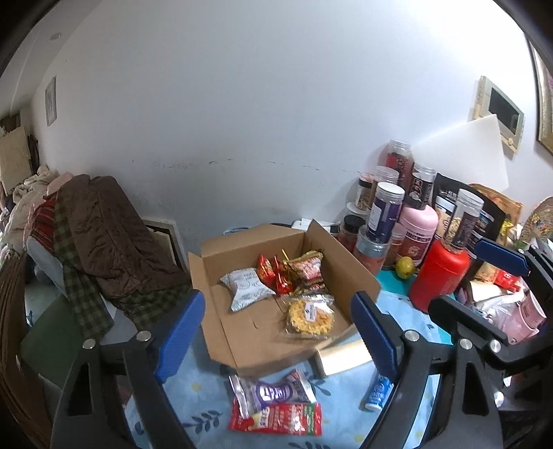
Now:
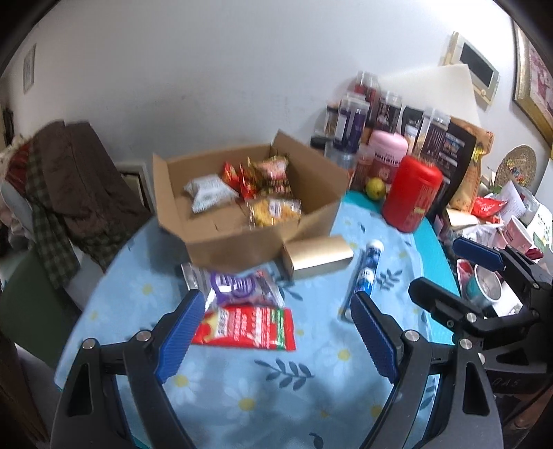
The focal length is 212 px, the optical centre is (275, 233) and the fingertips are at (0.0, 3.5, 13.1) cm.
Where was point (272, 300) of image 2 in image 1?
[305, 399]
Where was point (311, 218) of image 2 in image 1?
[342, 333]
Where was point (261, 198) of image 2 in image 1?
[296, 296]
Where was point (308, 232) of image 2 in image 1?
[338, 340]
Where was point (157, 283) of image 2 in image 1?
[205, 381]
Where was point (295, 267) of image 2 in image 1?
[325, 370]
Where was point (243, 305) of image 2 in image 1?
[281, 404]
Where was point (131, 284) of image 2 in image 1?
[181, 381]
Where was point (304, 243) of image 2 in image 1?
[334, 348]
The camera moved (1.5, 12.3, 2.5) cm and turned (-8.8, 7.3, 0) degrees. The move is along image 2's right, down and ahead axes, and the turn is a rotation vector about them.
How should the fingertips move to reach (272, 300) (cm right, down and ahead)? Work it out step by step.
Match in image 1: (305, 399)
Lens distortion: too large to triangulate
Estimated depth ≈ 25.6 cm
Right of the camera ≈ -0.5 cm
Down from the camera ≈ 8.4 cm
From the fingertips = (right, down, depth) − fingertips = (-0.5, 8.4, 25.6) − (0.0, 3.5, 13.1) = (-0.5, 4.9, 12.5) cm
Would the fingertips close on that exact spot? no
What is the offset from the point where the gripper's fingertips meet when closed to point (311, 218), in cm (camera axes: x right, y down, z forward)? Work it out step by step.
Match in image 1: (342, 333)
Lens distortion: too large to triangulate
Estimated depth ≈ 28.4 cm
Right of the camera = (x − centre x) × depth ÷ focal length = (311 − 275) × 28.4 ÷ 212 = 4.8 cm
Down from the camera = (y − centre y) × depth ÷ focal length = (218 − 233) × 28.4 ÷ 212 = -2.0 cm
From the fingertips = (right, down, depth) − fingertips = (4.8, -2.0, 28.4) − (0.0, 3.5, 13.1) = (4.8, -5.5, 15.3) cm
Would the fingertips close on that exact spot? no
